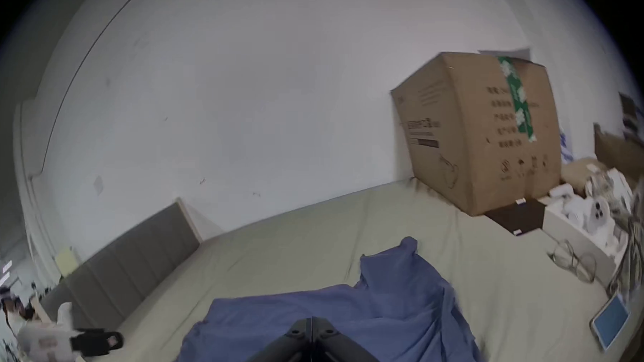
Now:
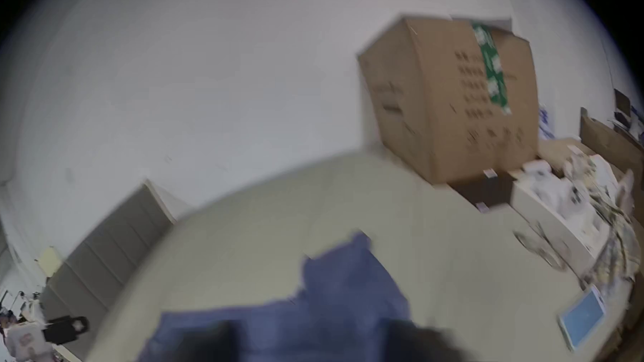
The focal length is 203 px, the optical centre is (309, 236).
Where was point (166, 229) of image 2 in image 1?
[193, 248]
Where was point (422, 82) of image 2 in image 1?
[459, 115]
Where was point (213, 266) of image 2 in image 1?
[247, 288]
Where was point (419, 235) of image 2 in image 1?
[463, 263]
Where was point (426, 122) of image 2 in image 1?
[463, 154]
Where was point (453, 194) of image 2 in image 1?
[490, 223]
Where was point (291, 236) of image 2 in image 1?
[333, 263]
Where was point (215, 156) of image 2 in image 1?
[251, 181]
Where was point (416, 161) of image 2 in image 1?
[452, 193]
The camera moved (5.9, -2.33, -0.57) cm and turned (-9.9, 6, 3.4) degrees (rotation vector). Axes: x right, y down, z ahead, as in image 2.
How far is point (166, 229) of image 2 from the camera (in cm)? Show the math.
In image 1: (193, 248)
Lens distortion: too large to triangulate
Estimated depth ≈ 118.5 cm
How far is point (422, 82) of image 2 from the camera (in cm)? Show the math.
In image 1: (459, 115)
Lens distortion: too large to triangulate
Estimated depth ≈ 38.3 cm
